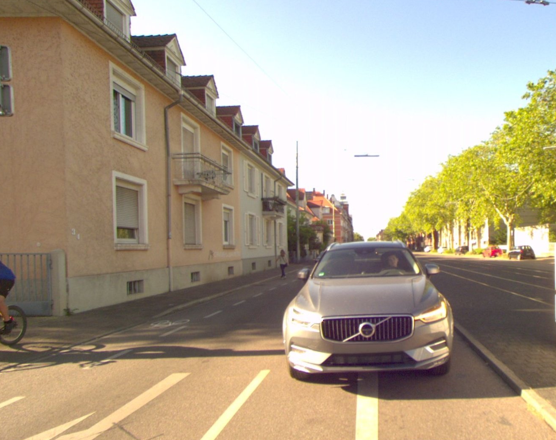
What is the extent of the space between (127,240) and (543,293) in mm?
13150

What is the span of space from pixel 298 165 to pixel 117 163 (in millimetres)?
28081

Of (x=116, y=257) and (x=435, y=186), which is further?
(x=435, y=186)

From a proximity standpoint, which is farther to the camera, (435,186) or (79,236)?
(435,186)

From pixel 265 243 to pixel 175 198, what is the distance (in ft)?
41.0

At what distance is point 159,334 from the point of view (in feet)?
28.9

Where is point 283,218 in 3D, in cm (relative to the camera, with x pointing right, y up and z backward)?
(75, 9, -3012)

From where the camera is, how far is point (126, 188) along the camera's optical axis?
44.2 feet

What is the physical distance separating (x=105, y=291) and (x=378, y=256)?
8.77m

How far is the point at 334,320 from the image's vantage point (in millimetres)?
3850

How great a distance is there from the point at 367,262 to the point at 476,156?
147ft

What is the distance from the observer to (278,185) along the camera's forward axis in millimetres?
32354

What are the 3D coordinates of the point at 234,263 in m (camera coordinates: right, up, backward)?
(-2.06, -2.38, -21.66)

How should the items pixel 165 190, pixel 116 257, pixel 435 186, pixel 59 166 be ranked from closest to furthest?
1. pixel 59 166
2. pixel 116 257
3. pixel 165 190
4. pixel 435 186

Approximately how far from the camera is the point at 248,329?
8636 mm

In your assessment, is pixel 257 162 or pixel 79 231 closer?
pixel 79 231

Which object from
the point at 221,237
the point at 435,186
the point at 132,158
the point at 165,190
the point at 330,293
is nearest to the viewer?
the point at 330,293

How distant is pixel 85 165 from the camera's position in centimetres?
1156

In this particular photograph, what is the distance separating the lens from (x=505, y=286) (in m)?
12.3

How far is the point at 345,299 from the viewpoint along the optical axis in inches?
177

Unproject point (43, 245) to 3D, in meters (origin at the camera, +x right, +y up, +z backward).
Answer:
(-5.38, -0.68, -10.77)

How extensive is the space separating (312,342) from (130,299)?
1021 cm

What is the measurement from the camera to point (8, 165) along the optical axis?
1103 centimetres
